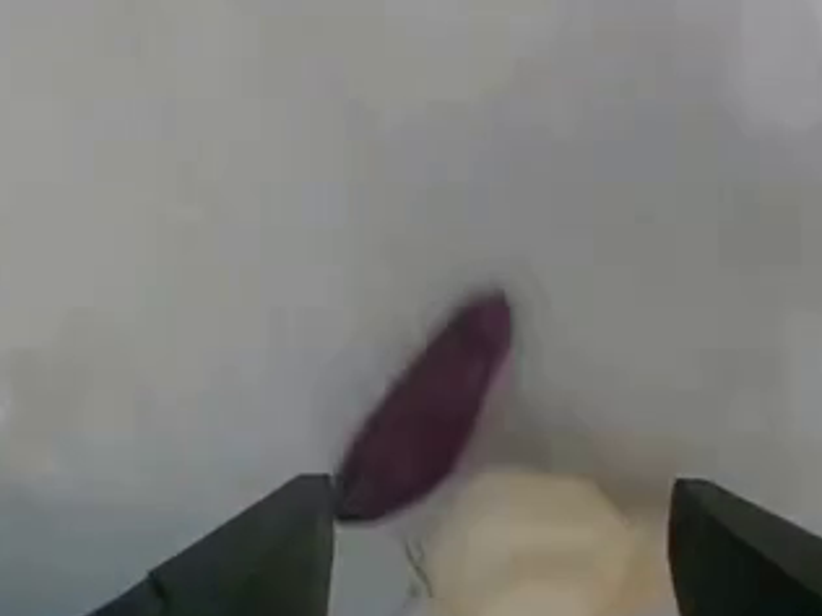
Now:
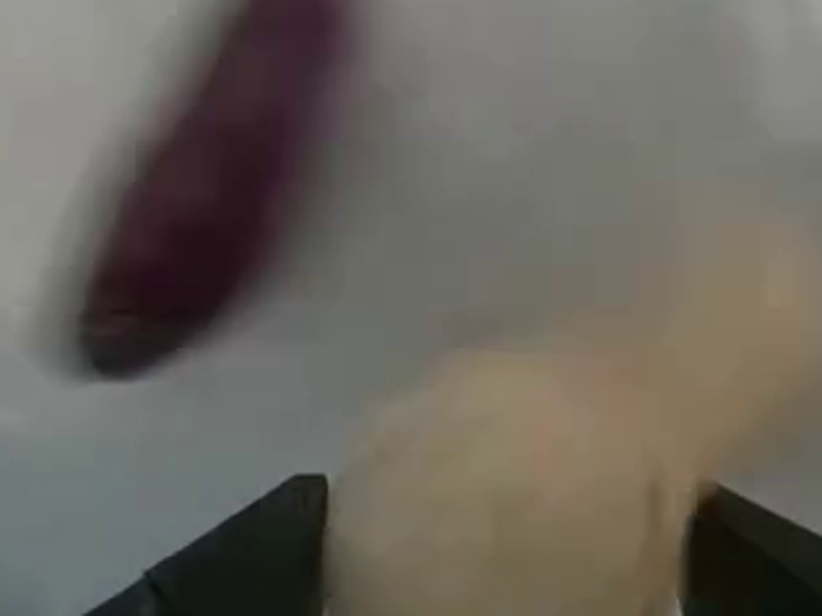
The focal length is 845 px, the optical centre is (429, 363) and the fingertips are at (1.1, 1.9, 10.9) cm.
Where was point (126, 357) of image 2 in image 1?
[367, 513]
